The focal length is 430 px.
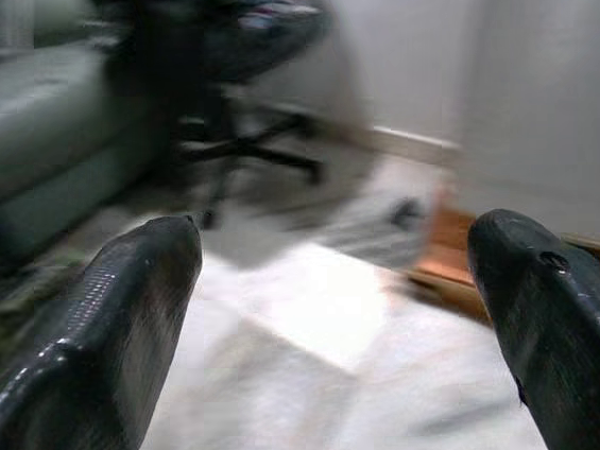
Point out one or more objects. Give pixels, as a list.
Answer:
- grey-green sofa (40, 120)

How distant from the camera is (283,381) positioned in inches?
34.03

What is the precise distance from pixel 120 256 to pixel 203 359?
90.8 centimetres

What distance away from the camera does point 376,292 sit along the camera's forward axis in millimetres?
1001

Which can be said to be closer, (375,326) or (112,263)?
(112,263)

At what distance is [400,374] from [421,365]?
45 millimetres

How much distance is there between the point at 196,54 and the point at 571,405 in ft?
3.157

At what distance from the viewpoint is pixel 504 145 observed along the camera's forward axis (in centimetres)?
83.6

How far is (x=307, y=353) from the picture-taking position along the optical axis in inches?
35.48

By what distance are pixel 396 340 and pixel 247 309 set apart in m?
0.342

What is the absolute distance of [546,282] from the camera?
69mm

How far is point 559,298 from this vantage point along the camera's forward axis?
67 millimetres

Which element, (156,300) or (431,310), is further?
(431,310)

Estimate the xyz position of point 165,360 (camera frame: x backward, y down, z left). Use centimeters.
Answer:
(-8.4, 2.6, 2.6)

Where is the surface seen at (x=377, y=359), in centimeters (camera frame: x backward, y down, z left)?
(-87.7, 27.4, -15.7)

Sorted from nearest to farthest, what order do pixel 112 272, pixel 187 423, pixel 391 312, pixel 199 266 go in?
pixel 112 272 < pixel 199 266 < pixel 187 423 < pixel 391 312

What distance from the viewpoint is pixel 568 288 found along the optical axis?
66mm

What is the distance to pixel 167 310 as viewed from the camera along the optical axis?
0.267 feet
